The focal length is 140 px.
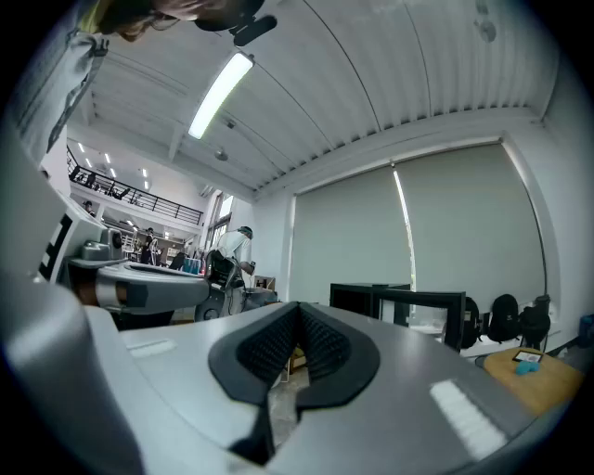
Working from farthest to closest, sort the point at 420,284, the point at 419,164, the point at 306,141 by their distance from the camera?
the point at 306,141, the point at 419,164, the point at 420,284

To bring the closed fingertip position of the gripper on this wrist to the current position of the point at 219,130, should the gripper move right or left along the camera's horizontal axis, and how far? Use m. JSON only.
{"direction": "left", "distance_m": 1.138}

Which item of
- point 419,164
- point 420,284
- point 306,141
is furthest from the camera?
point 306,141

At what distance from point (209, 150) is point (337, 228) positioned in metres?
2.478

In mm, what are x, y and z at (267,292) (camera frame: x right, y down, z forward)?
(-443, 807, 1884)

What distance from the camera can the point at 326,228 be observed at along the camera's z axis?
2054 millimetres

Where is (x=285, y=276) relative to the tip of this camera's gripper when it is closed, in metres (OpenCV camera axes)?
(-0.213, 0.611, 2.101)

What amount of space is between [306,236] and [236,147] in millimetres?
1848

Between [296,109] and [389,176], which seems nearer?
[296,109]

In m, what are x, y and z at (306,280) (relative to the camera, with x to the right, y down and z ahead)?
(0.116, 0.675, 2.053)

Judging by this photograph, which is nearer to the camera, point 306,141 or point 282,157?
point 306,141

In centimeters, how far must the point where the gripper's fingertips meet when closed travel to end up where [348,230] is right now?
185.3

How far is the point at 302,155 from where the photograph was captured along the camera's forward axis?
208.6 centimetres

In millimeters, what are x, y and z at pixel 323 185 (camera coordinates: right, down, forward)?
(411, -856, 2260)

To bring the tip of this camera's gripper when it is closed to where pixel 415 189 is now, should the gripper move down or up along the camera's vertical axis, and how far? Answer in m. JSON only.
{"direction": "up", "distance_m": 0.610}

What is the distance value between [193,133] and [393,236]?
105.76 inches

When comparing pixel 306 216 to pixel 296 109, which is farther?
pixel 306 216

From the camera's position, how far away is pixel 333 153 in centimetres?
192.4

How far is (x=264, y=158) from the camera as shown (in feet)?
7.113

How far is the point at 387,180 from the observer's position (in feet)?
5.274

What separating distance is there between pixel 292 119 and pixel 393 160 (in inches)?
56.71

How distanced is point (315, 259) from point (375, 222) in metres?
0.984

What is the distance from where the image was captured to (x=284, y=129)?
1.633 meters

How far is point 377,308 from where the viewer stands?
513 millimetres

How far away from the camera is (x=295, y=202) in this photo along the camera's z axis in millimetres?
2602

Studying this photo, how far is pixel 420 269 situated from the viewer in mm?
1183

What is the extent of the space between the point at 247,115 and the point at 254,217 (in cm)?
200.0
